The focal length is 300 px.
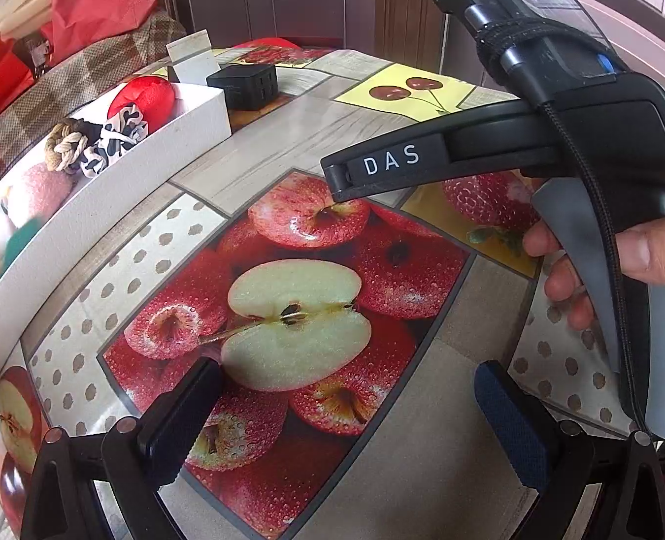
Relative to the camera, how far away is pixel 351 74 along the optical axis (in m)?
0.29

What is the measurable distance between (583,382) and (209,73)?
45.0cm

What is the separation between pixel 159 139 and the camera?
16.8 centimetres

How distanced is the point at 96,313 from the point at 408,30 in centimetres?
51.7

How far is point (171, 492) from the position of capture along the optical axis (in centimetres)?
8.2

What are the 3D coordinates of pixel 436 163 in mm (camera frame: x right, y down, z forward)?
(30, -32, 82)

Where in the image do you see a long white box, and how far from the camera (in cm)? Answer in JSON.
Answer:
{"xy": [106, 195], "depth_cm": 14.9}

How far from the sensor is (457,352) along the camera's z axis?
11.3 centimetres

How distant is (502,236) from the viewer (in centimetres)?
14.9

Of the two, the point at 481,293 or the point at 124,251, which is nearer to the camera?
the point at 481,293

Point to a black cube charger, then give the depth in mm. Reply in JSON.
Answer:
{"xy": [244, 84], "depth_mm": 231}

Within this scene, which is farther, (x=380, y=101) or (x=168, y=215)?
(x=380, y=101)

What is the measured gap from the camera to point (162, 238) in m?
0.16

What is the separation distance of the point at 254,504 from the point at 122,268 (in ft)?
0.47

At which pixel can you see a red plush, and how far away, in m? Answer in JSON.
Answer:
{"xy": [143, 96], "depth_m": 0.195}

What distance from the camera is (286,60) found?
328mm

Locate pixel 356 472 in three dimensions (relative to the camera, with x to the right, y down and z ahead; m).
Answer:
(0.007, 0.070, 0.088)

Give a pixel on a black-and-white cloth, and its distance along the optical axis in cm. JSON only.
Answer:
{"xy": [114, 138], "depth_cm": 16.3}

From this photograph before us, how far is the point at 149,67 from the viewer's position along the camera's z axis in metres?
0.43

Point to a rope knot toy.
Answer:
[64,145]

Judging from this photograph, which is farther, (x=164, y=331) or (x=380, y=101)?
(x=380, y=101)

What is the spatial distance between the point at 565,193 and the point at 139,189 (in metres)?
0.23
